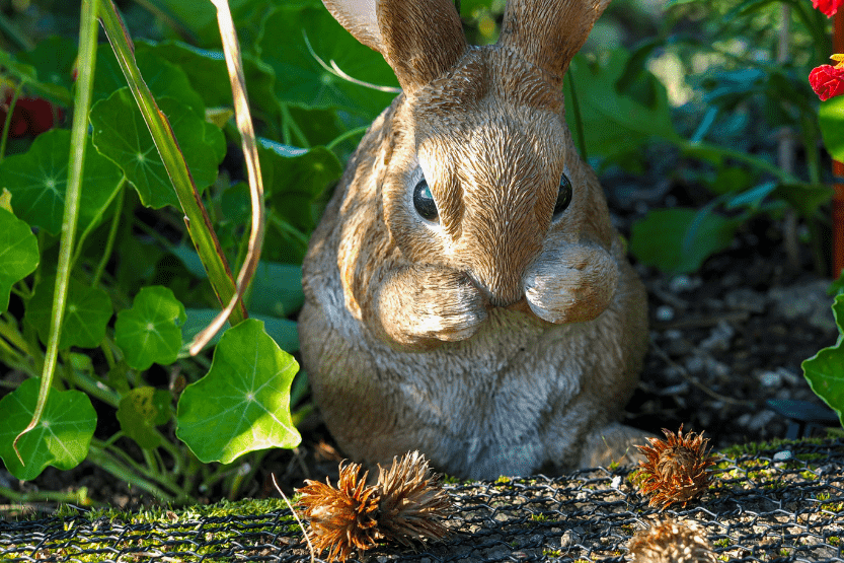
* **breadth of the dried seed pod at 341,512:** 0.03 meters
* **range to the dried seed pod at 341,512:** 0.33 meters
